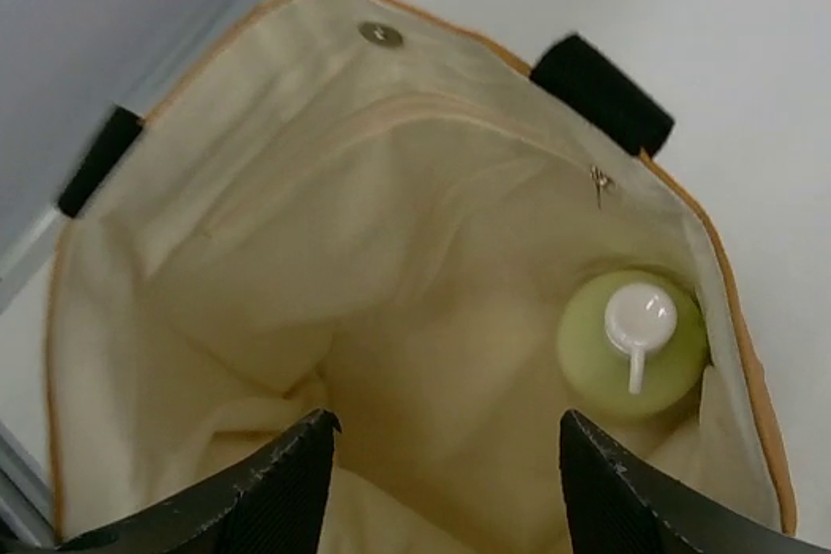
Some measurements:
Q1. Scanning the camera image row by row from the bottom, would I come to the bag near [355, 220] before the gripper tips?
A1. no

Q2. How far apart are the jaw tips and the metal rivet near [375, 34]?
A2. about 11.5 cm

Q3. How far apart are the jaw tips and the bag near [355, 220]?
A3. about 14.0 cm

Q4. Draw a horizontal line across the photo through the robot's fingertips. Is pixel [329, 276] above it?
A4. yes

